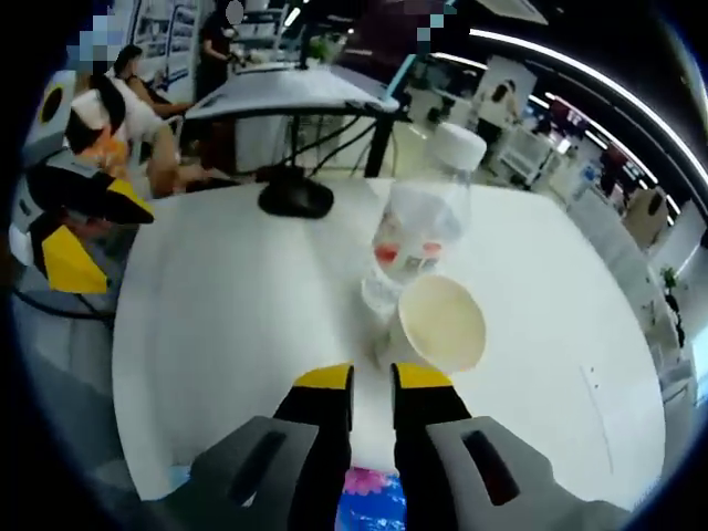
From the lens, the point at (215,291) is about 0.194 m away.
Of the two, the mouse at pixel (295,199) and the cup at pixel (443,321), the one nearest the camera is the cup.
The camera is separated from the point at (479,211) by 0.414 m.
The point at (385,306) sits 0.216 m from the camera.
